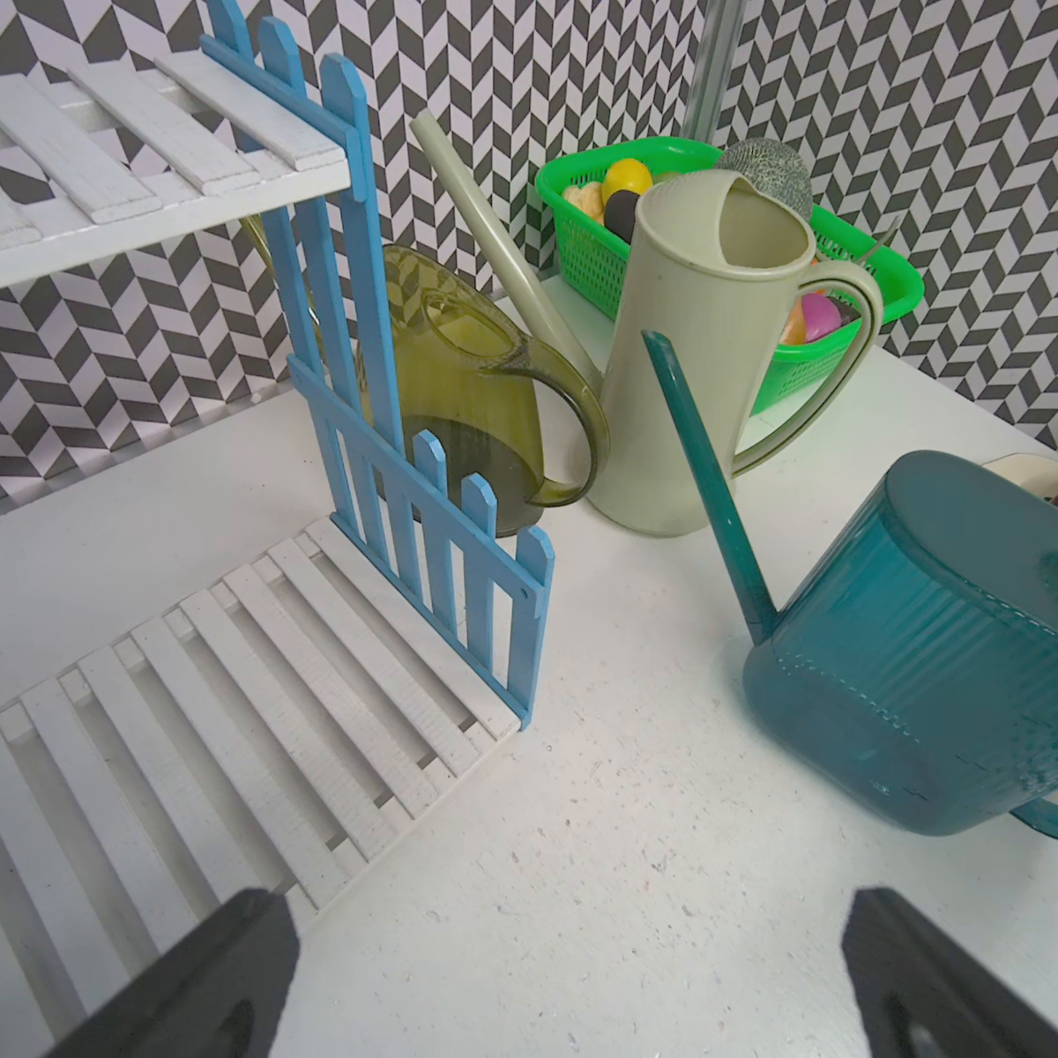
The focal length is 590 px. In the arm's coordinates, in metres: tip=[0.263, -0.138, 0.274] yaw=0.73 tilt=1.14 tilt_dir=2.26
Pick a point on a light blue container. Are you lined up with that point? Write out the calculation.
Light blue container: pixel (964, 666)
Going straight down, the gripper lands at: (480, 1000)
Error right in the picture ≈ 0.215 m
Error up in the picture ≈ 0.111 m
Picture right, in the arm's axes = (cos(yaw), sin(yaw)) = (cos(0.73), sin(0.73)) = (0.745, 0.667)
Picture up, in the arm's axes = (-sin(yaw), cos(yaw)) = (-0.667, 0.745)
Move = error right × picture right + error up × picture up = 0.215 × (0.745, 0.667) + 0.111 × (-0.667, 0.745) = (0.086, 0.226) m
New position = tip + move = (0.263, -0.138) + (0.086, 0.226) = (0.349, 0.088) m
Length of the move = √(0.086² + 0.226²) = 0.242 m
Lined up (within 0.02 m)? 0.242 ≥ 0.02, so no
